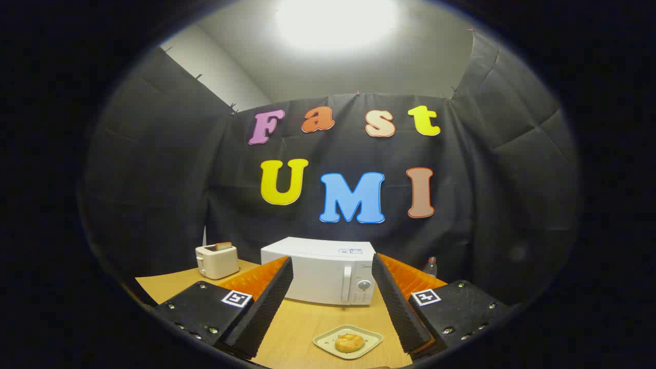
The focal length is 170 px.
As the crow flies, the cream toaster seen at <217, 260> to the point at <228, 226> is 43.8 cm.
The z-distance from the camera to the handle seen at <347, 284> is 42.3 cm.
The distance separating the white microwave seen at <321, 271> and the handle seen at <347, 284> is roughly 9.4 cm.
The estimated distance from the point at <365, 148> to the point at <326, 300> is 86.5 cm.
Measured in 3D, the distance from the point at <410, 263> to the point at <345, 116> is 106.1 cm.
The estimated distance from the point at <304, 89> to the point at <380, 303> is 287.4 cm.
